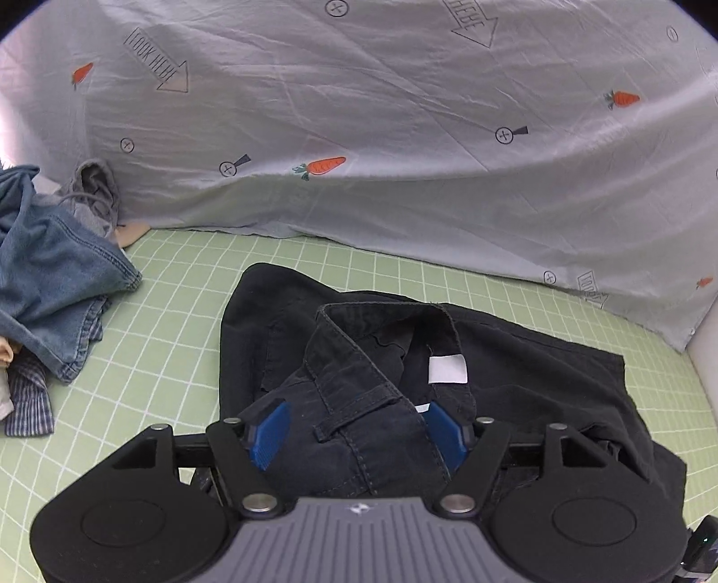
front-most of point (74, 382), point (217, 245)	point (74, 382)
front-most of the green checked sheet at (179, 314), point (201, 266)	green checked sheet at (179, 314)
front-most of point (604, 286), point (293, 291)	point (293, 291)
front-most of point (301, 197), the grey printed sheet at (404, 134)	grey printed sheet at (404, 134)
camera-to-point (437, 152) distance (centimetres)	43.3
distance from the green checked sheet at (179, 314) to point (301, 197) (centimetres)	25.4
